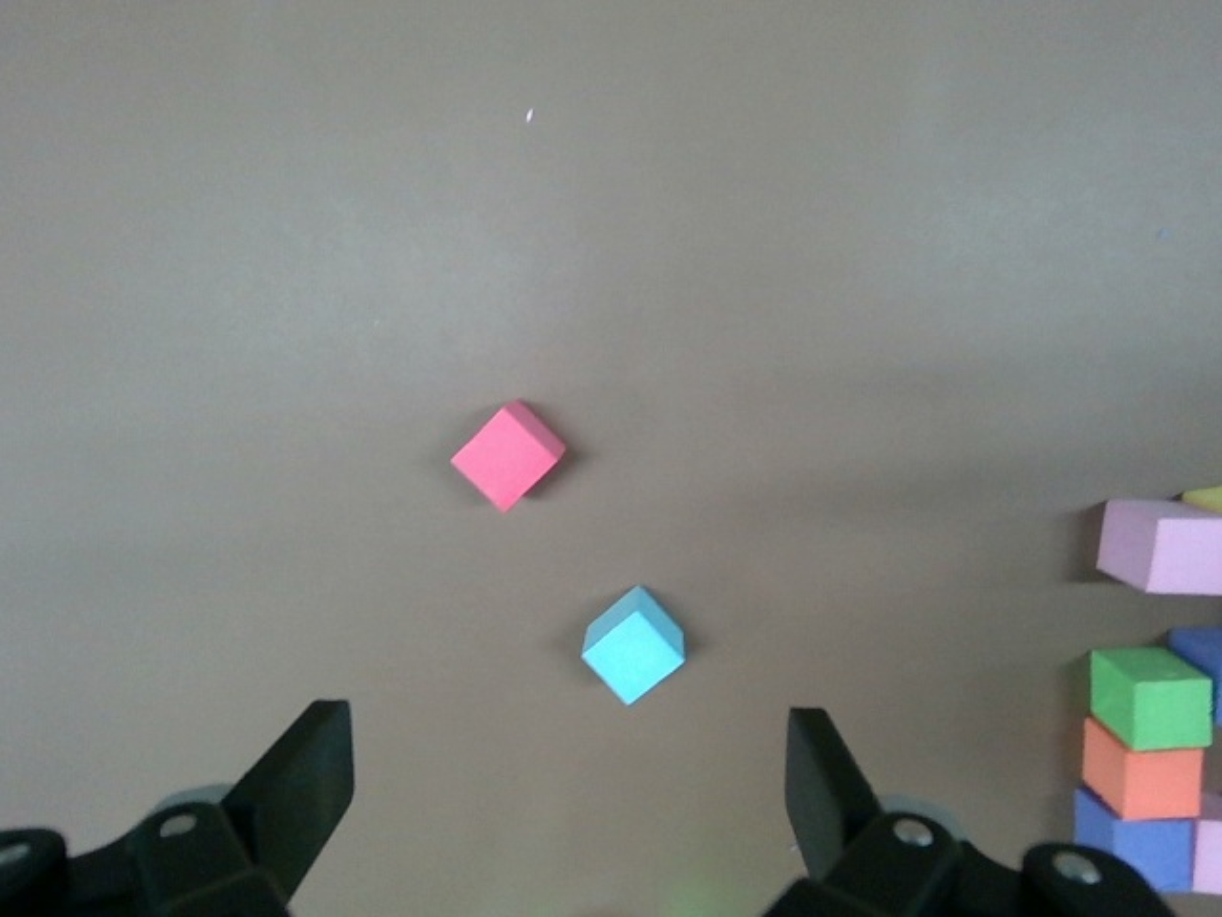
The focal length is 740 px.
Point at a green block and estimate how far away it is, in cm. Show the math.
Pixel: (1152, 698)
Edge pixels: (1151, 648), (1151, 749)
Apparent span = 749 - 648 = 101 px
Real span ~ 8.4 cm
Depth = focal length * real span / apparent span = 740 * 8.4 / 101 = 61.5 cm
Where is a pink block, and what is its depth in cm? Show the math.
Pixel: (1159, 545)
Edge pixels: (1159, 501), (1159, 593)
Apparent span = 593 - 501 = 92 px
Real span ~ 7.4 cm
Depth = focal length * real span / apparent span = 740 * 7.4 / 92 = 59.5 cm
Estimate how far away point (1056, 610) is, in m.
0.64
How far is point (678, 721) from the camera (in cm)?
67.5
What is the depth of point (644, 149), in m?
0.58
